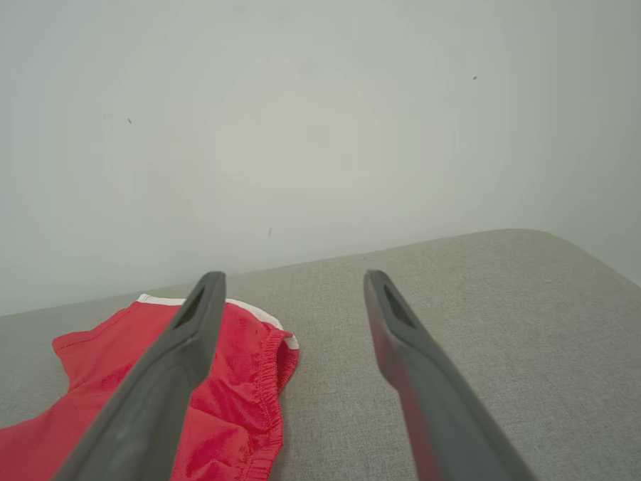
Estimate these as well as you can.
Could you estimate how far pixel 316,453 is from the camera? [mm] 251 millimeters
Could you estimate how far pixel 563,137 is from the camera? [mm] 592 millimeters
Could you estimate how far pixel 67,141 is from the camera? [mm] 576 millimeters
Could you estimate how far pixel 34,223 is from the camera? [mm] 635 millimeters
Could you estimate how far pixel 28,242 is from the camera? [mm] 651 millimeters
Could you estimate how far pixel 431,99 is from the camera? [mm] 562 millimeters
What's the range from the camera to pixel 288,375? [mm] 304 millimeters
Estimate the true distance between pixel 67,141 and pixel 28,242. [mm] 236 millimeters
